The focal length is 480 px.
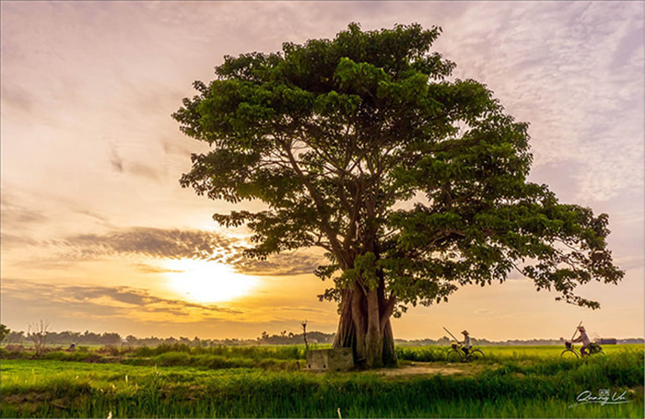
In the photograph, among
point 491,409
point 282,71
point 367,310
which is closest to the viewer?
point 491,409

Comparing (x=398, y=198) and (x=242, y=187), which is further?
(x=398, y=198)

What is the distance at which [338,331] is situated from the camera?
23250 mm

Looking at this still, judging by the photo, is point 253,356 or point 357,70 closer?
point 357,70

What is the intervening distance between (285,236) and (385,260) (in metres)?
6.47

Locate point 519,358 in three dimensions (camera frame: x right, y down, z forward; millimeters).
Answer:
(9656, 7327, 23406)

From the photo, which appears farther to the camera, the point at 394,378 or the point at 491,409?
the point at 394,378

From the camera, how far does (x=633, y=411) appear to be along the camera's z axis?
906 centimetres

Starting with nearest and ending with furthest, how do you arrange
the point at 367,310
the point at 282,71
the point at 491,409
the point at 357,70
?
the point at 491,409 → the point at 357,70 → the point at 282,71 → the point at 367,310

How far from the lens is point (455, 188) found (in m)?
19.9

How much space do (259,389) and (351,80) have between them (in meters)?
10.3

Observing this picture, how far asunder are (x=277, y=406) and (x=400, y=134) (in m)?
12.7

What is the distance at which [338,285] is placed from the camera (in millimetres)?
19516

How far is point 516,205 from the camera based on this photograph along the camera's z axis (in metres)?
17.8

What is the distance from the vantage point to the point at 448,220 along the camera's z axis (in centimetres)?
1605

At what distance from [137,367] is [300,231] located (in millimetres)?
9671

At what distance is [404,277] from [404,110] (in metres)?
6.42

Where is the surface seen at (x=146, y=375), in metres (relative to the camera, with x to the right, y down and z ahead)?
(-5.29, 4.98, 14.30)

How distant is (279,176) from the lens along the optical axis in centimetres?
2183

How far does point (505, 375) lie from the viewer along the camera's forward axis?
557 inches

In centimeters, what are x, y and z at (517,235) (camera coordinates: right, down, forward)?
(631, 84, 1544)

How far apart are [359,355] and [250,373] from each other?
18.9ft

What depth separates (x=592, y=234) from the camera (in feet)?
60.4
